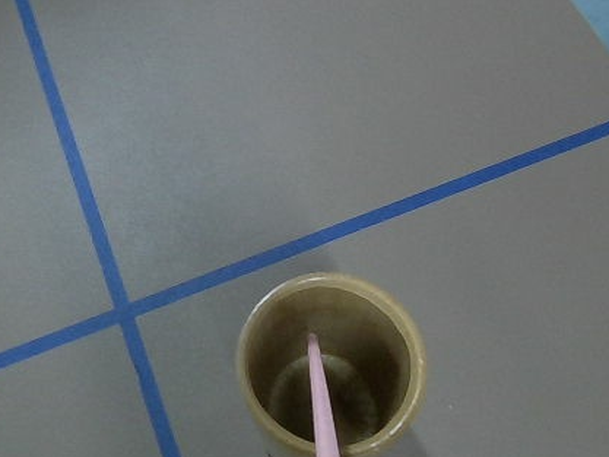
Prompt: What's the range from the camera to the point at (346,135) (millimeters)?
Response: The camera is 507 millimeters from the point at (346,135).

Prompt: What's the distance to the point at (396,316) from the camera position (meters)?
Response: Roughly 0.273 meters from the viewpoint.

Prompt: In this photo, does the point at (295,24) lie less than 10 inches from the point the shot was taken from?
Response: nope

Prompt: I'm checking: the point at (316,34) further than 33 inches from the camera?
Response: nope

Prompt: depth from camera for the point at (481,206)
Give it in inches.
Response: Approximately 18.8 inches.

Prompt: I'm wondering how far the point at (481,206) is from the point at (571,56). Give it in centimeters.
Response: Approximately 14.9 centimeters.

